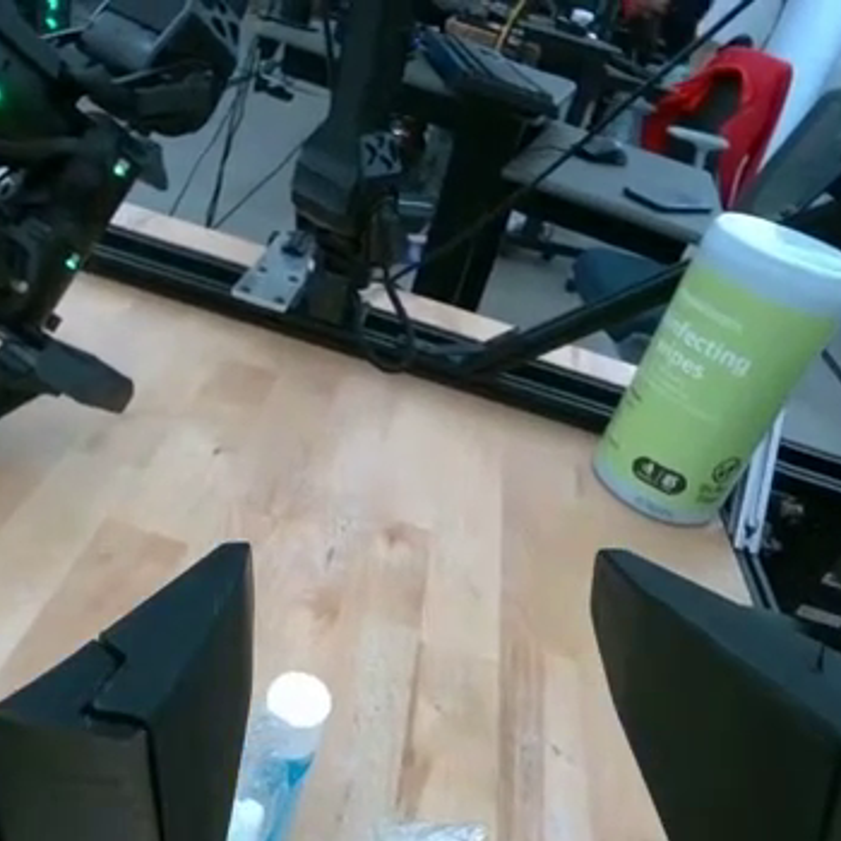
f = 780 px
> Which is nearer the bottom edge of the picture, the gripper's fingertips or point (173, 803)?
point (173, 803)
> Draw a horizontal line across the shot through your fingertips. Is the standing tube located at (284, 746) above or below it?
below
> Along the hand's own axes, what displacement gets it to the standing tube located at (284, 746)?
4.0 cm to the left; 13.7 cm down; 12.1 cm forward
